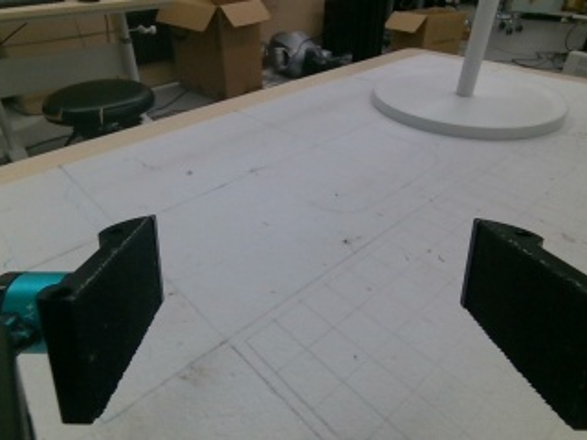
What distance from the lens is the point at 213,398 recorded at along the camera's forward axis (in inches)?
6.89

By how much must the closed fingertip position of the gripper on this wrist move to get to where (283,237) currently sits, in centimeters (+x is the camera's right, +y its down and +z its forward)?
(-1.1, 0.4, 15.6)

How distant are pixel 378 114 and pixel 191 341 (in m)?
0.344

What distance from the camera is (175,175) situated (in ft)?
1.114

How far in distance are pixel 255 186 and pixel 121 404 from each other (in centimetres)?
19.4

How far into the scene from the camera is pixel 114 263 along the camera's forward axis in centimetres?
7.7

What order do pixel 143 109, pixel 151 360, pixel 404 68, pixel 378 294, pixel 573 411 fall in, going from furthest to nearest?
pixel 143 109 > pixel 404 68 > pixel 378 294 > pixel 151 360 > pixel 573 411

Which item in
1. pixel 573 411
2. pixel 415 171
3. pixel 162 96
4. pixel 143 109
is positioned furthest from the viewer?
pixel 162 96

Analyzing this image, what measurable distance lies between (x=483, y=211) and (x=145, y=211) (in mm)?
250

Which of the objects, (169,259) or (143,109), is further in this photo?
(143,109)

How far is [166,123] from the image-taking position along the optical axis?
0.434 metres

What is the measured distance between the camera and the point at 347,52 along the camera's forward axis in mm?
2740

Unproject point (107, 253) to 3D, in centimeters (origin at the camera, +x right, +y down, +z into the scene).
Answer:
(-3.7, 0.7, 7.8)

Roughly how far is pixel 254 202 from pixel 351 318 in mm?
128

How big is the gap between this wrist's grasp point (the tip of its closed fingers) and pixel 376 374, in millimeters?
103

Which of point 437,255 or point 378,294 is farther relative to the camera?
point 437,255

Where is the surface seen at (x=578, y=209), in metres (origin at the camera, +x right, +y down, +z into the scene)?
(0.208, -0.007, 0.300)

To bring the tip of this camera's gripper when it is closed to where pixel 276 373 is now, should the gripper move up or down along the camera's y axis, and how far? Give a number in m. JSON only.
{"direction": "down", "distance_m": 0.064}

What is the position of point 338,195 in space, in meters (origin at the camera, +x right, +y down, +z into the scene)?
(0.034, -0.019, 0.314)

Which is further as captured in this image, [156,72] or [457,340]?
[156,72]

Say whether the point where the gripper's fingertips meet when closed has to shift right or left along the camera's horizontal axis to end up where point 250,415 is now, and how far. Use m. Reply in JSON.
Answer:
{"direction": "left", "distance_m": 0.022}

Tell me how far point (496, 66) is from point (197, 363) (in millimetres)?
635

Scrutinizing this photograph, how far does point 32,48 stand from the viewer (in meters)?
2.025

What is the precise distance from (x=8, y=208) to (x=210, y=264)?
18.0cm

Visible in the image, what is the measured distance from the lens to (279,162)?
359mm

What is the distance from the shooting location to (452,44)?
281.6cm

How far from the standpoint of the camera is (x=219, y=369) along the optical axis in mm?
187
